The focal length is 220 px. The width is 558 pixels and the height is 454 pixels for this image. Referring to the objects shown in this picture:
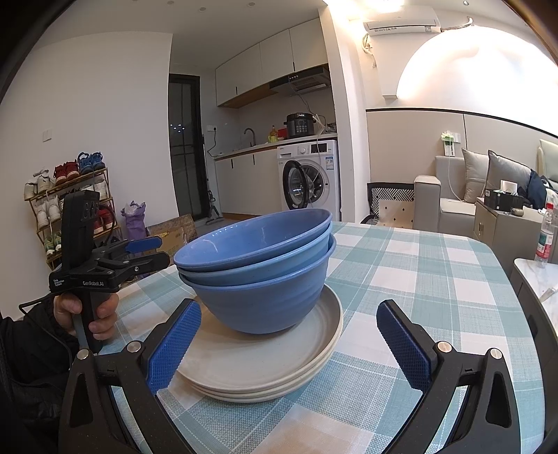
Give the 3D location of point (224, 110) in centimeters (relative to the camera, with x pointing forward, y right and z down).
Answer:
(256.4, -92.9, -189.3)

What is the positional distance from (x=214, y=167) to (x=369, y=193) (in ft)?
6.629

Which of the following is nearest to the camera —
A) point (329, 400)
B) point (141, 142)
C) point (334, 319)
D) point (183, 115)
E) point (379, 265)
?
point (329, 400)

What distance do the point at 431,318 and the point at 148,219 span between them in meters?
1.972

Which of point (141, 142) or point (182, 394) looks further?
point (141, 142)

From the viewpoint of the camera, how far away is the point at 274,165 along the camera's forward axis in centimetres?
211.6

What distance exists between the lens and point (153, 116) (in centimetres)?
137.4

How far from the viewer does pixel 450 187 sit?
57.13 inches

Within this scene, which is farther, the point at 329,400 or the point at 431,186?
the point at 431,186

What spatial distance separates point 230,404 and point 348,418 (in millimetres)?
106

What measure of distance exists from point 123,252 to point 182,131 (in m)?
2.688

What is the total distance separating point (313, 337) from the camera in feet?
0.664

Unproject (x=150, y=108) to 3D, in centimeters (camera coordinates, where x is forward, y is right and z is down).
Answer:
(131.9, -123.0, -118.0)

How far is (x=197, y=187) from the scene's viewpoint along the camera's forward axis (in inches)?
101.55

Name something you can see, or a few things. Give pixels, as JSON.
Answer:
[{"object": "bottle", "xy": [548, 234]}]

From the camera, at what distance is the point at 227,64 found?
211.2 cm

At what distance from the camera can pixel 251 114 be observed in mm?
2583

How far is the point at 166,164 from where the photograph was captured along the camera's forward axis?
1601mm
